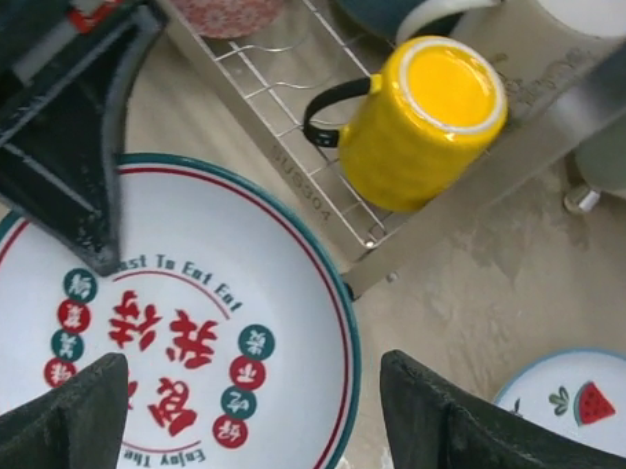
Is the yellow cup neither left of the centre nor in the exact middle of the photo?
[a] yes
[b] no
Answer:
[a] yes
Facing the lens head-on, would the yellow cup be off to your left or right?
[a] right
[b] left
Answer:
[b] left
